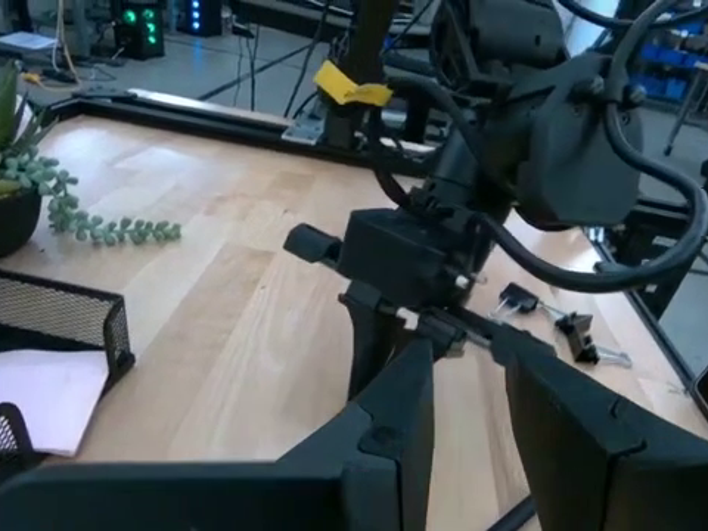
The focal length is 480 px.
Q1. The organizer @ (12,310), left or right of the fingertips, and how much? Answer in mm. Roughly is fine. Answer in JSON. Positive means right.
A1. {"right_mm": -267}

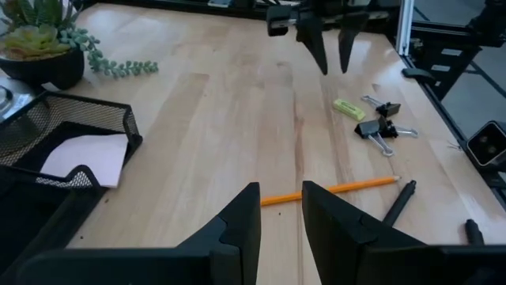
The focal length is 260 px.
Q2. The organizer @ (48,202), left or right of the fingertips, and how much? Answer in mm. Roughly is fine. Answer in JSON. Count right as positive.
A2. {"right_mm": -195}

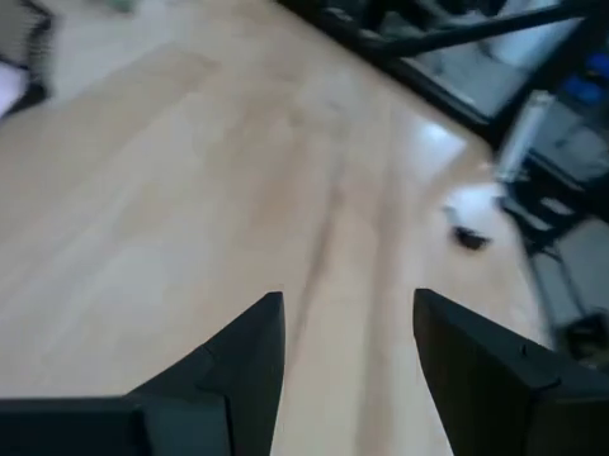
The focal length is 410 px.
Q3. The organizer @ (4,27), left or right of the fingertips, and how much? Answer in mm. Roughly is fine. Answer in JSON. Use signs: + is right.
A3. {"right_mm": -181}

